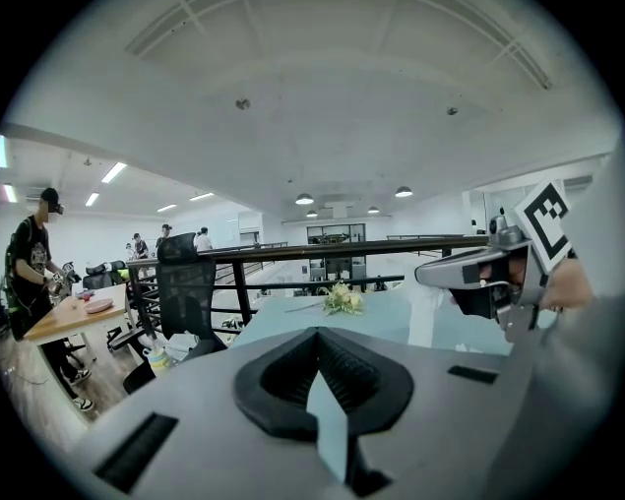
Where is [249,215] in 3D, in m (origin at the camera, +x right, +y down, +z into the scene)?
(-2.355, -1.312, 5.250)

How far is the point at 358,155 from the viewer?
3.618 meters

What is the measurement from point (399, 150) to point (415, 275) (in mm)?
4684

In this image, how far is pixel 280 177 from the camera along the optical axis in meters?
4.516

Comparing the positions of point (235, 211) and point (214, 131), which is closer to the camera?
point (214, 131)

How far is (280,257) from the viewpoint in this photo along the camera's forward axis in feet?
2.772

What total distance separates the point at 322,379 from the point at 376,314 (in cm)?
33.1

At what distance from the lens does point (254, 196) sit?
12.921ft

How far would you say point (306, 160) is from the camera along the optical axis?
3830mm

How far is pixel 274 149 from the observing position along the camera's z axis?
3179 mm

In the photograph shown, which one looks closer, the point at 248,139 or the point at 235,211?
the point at 248,139

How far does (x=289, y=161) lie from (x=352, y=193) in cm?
325.4

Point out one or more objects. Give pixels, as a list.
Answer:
- hanging wipe (428,314)

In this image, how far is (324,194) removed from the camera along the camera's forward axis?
6121 millimetres

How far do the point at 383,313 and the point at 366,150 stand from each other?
4269mm

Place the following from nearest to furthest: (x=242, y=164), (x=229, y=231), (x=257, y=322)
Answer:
(x=257, y=322)
(x=242, y=164)
(x=229, y=231)

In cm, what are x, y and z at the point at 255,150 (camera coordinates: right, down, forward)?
(-139.1, -243.7, 310.3)

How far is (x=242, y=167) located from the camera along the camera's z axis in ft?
9.924
